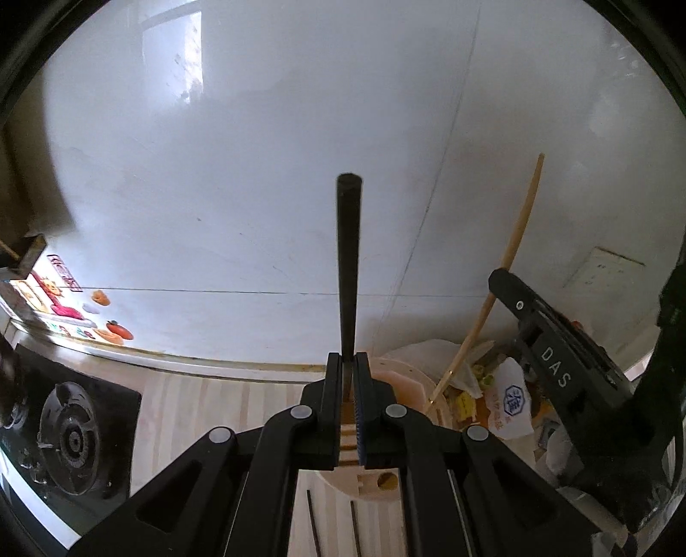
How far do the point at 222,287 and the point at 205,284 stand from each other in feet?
0.060

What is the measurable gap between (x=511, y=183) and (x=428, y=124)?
0.087m

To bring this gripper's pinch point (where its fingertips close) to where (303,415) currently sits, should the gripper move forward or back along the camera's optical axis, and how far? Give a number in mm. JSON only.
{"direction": "back", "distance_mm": 56}

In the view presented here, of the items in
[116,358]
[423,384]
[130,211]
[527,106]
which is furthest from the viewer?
[116,358]

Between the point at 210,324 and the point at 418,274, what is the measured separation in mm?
243

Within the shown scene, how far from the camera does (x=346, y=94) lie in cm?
11.9

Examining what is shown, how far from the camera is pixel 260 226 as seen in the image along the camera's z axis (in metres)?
0.190

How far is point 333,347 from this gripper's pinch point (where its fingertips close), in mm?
210

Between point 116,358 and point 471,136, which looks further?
point 116,358

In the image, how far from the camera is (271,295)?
0.832ft

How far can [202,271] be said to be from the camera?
0.735 feet

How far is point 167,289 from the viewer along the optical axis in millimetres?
243

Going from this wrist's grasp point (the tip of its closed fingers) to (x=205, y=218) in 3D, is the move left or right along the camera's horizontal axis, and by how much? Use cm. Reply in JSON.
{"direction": "left", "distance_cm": 10.2}

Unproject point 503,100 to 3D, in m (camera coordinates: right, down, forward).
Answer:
(0.107, -0.124, 0.114)

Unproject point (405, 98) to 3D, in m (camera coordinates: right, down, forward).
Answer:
(0.038, -0.110, 0.120)

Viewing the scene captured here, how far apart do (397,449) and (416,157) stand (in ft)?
0.529

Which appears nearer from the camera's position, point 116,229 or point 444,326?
point 116,229

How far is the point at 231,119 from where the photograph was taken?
124mm

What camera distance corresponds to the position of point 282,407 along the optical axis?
0.389 meters

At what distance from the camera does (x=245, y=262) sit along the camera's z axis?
0.716 ft

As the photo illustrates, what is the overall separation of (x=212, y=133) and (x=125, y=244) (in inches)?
5.80

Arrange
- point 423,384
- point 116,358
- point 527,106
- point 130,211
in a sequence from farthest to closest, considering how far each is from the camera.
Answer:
point 116,358 → point 423,384 → point 130,211 → point 527,106

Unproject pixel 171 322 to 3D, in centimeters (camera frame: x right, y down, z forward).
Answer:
(-21.9, 4.3, 29.4)

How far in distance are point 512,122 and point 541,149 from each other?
0.127 ft

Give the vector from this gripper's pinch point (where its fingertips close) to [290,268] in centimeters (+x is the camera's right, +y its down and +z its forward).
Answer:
(-4.2, -5.3, 9.4)

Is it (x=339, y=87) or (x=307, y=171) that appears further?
(x=307, y=171)

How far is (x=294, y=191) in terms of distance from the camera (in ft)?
0.554
